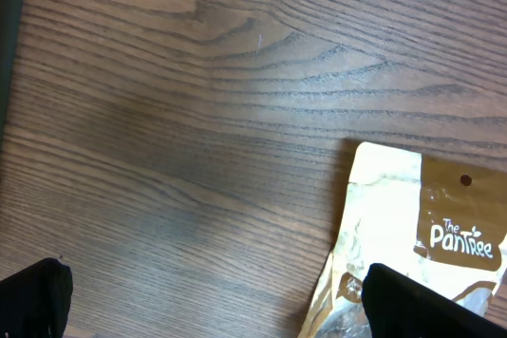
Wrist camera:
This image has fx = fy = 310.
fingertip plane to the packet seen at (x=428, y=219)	9.2 cm
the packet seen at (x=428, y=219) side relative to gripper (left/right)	right
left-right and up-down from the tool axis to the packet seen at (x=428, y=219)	right 13.9 cm, down 4.4 cm
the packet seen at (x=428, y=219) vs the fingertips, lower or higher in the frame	higher
